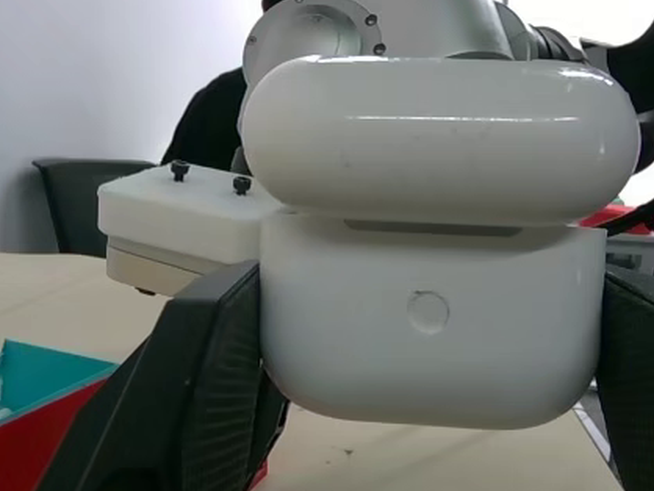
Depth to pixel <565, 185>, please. 2.9in
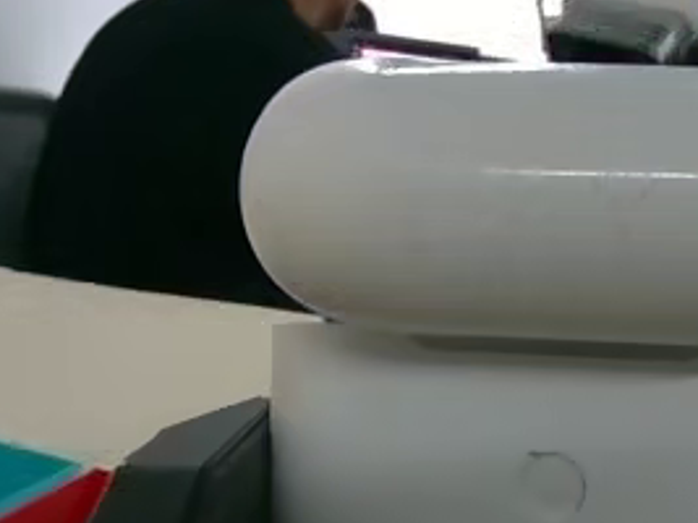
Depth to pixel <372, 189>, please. 3.2in
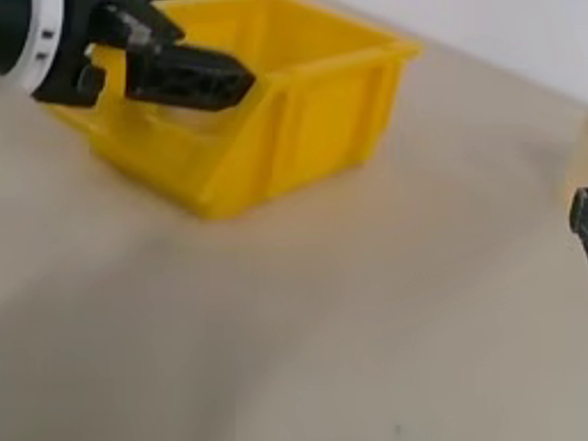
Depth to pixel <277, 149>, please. 18.7in
